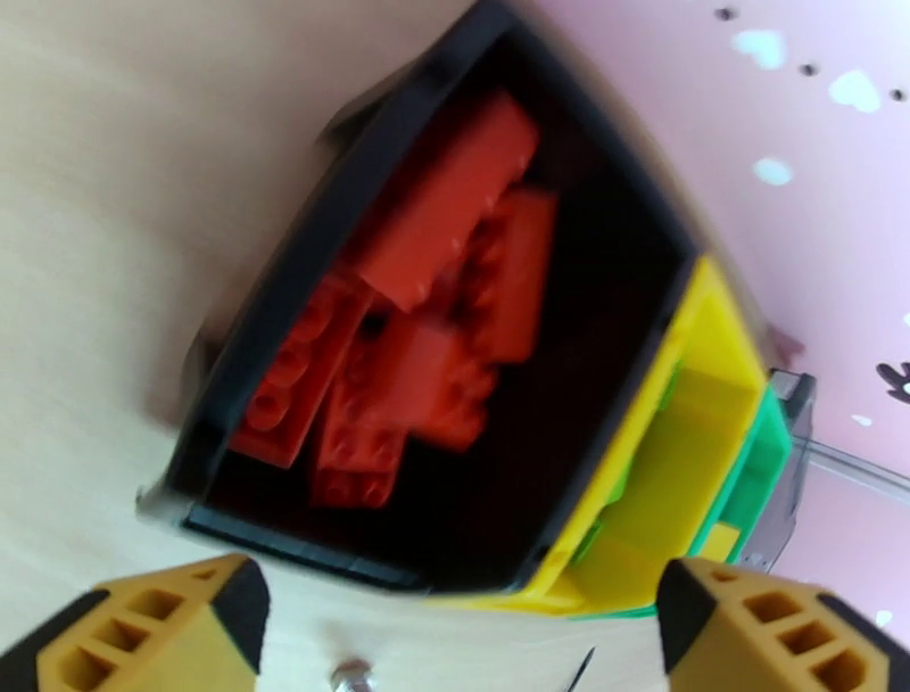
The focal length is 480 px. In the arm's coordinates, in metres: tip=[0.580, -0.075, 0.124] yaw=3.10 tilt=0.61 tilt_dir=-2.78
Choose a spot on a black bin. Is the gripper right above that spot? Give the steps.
Black bin: at (256, 354)
Spot straight below the gripper: (329, 442)
Offset right in the picture ~ -0.030 m
Offset up in the picture ~ 0.047 m
Picture right, in the arm's axes = (cos(yaw), sin(yaw)) = (cos(3.10), sin(3.10)) = (-0.999, 0.042)
Picture up, in the arm's axes = (-sin(yaw), cos(yaw)) = (-0.042, -0.999)
Move = offset right * picture right + offset up * picture up = -0.030 * (-0.999, 0.042) + 0.047 * (-0.042, -0.999) = (0.028, -0.048) m
Target = tip + move = (0.580, -0.075) + (0.028, -0.048) = (0.608, -0.123) m
Distance to move = sqrt(0.028**2 + (-0.048)**2) = 0.056 m
Lined up (within 0.02 m)? 0.056 >= 0.02, so no
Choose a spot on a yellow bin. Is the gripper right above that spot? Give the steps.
Yellow bin: at (694, 456)
Spot straight below the gripper: (329, 442)
Offset right in the picture ~ 0.184 m
Offset up in the picture ~ -0.042 m
Picture right, in the arm's axes = (cos(yaw), sin(yaw)) = (cos(3.10), sin(3.10)) = (-0.999, 0.042)
Picture up, in the arm's axes = (-sin(yaw), cos(yaw)) = (-0.042, -0.999)
Move = offset right * picture right + offset up * picture up = 0.184 * (-0.999, 0.042) + (-0.042) * (-0.042, -0.999) = (-0.182, 0.050) m
Target = tip + move = (0.580, -0.075) + (-0.182, 0.050) = (0.398, -0.025) m
Distance to move = sqrt((-0.182)**2 + 0.050**2) = 0.189 m
Lined up (within 0.02 m)? 0.189 >= 0.02, so no
